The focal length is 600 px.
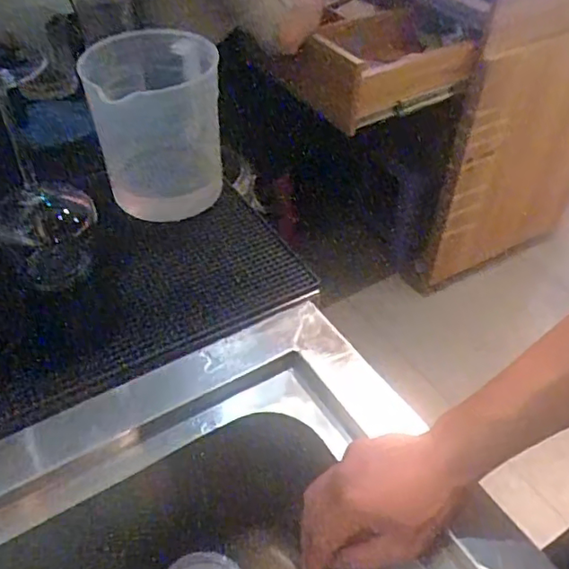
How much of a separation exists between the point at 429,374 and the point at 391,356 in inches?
6.41

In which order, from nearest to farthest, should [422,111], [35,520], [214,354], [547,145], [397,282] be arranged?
1. [35,520]
2. [214,354]
3. [422,111]
4. [547,145]
5. [397,282]

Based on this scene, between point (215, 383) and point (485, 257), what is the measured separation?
4.844ft

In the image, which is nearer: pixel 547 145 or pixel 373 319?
pixel 547 145

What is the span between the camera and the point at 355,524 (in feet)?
1.391

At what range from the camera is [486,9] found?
4.354 feet

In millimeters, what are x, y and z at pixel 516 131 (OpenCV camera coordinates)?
(573, -378, 1474)

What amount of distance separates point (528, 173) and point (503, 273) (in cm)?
39.5

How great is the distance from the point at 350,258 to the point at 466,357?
65.2 cm

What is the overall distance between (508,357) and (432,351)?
0.297 meters

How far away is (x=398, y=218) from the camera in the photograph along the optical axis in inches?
62.61

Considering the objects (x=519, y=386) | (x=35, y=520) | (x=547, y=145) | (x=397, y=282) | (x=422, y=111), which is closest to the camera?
(x=519, y=386)

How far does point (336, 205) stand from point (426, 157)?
9.75 inches

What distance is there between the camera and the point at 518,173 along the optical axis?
5.277 feet

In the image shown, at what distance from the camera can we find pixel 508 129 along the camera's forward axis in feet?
4.764

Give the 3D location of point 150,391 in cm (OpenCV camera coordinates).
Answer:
(-12.0, 9.6, 53.3)

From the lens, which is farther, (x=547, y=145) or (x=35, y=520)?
(x=547, y=145)

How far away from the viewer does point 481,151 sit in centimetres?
148.1

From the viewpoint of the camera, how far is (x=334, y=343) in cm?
57.4

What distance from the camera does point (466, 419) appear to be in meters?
0.424

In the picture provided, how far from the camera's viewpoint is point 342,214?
1554 mm

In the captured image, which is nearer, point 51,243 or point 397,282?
point 51,243

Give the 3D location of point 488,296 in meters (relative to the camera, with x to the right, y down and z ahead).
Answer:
(0.674, 0.040, 1.967)
